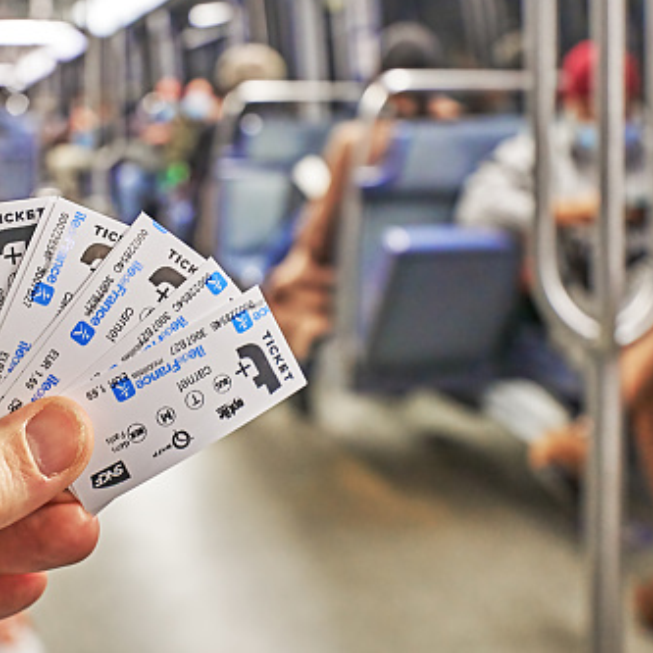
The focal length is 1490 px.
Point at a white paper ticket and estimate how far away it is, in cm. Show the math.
Location: (183, 397)
Opposite edges: (73, 487), (277, 328)
Apparent size = sqrt((277 - 73)^2 + (487 - 328)^2) = 259 px
Real size ≈ 6.9 cm
Distance from the camera = focal length * real size / apparent size = 1490 * 6.9 / 259 = 39.7 cm
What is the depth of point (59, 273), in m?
0.392
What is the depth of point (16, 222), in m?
0.392
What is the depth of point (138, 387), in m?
0.395
